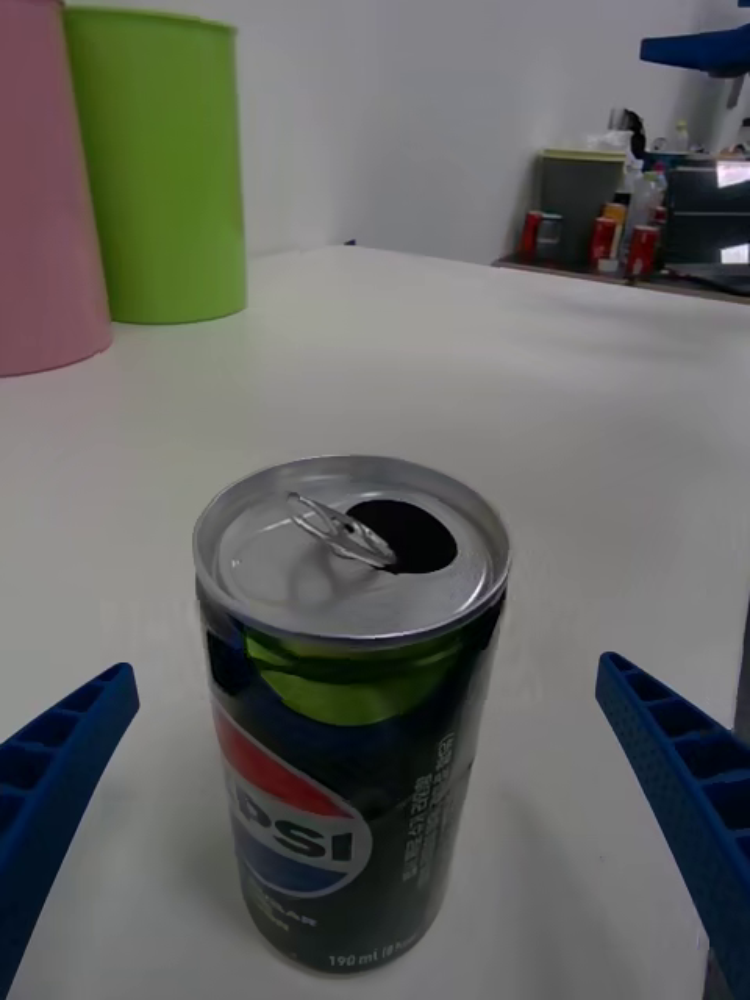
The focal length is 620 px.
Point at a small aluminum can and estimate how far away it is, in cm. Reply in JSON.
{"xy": [352, 710], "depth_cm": 9.1}
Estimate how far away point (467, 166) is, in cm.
117.9
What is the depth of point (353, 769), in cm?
9.7
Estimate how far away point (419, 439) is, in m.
0.366
